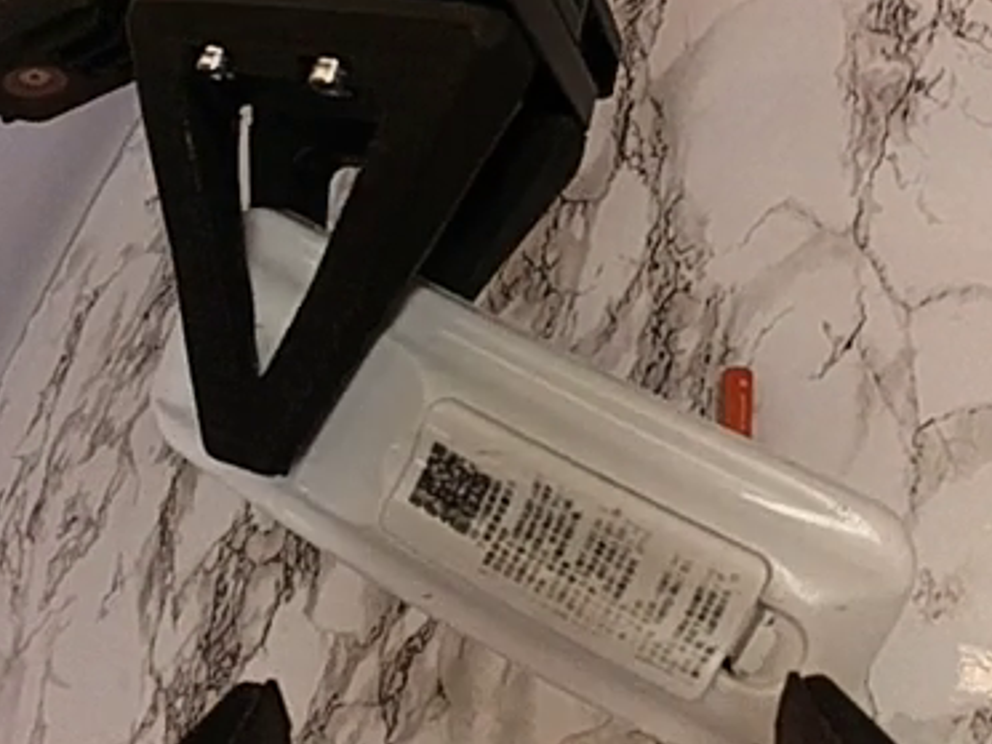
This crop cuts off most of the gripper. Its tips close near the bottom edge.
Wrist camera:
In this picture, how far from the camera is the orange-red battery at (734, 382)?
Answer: 28.7 cm
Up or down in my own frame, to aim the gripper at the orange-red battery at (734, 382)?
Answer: down
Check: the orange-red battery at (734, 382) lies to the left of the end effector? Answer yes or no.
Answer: no
